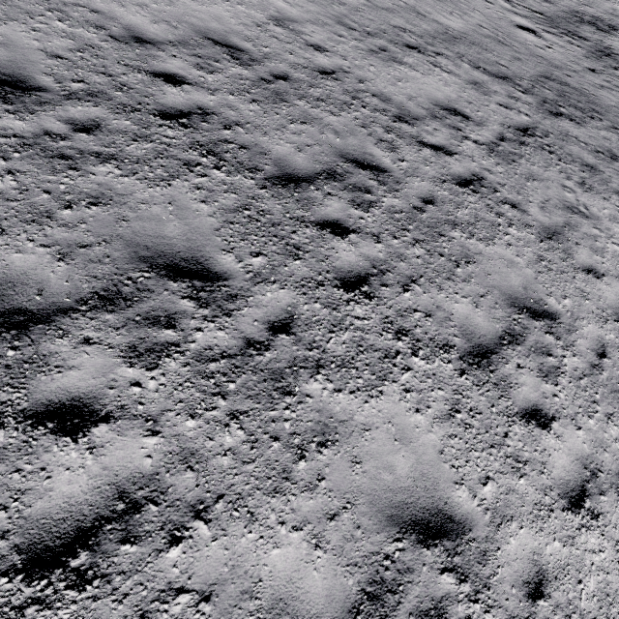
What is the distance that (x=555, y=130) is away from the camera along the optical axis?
30.6 ft

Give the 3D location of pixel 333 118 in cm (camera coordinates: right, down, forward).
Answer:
(49, -398, 644)

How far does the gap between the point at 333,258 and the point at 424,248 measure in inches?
70.7

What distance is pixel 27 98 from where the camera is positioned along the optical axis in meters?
4.47

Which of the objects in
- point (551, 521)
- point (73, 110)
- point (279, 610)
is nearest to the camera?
point (279, 610)

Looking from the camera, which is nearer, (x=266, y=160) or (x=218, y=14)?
(x=266, y=160)

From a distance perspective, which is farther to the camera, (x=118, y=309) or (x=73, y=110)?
(x=73, y=110)

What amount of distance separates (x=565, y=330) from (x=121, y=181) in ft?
24.8

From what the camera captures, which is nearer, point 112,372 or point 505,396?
point 112,372

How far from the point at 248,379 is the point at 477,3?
18793 mm

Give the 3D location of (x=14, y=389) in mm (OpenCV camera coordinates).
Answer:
(-2741, 743, 2881)

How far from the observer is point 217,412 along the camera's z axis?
3270mm

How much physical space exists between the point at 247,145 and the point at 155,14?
401 centimetres

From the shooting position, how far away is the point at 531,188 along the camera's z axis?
7383mm

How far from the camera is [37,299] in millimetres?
3281

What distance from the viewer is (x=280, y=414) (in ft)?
11.3

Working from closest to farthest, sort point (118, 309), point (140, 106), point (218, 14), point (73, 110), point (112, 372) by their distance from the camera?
1. point (112, 372)
2. point (118, 309)
3. point (73, 110)
4. point (140, 106)
5. point (218, 14)

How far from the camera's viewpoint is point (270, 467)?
10.4 ft

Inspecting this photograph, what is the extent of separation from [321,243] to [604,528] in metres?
5.41

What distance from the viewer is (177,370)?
3348 millimetres

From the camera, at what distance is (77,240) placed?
3701 millimetres

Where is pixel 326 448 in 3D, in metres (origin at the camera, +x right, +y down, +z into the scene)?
(0.19, 1.53, 3.41)

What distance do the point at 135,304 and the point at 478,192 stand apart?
6.87m
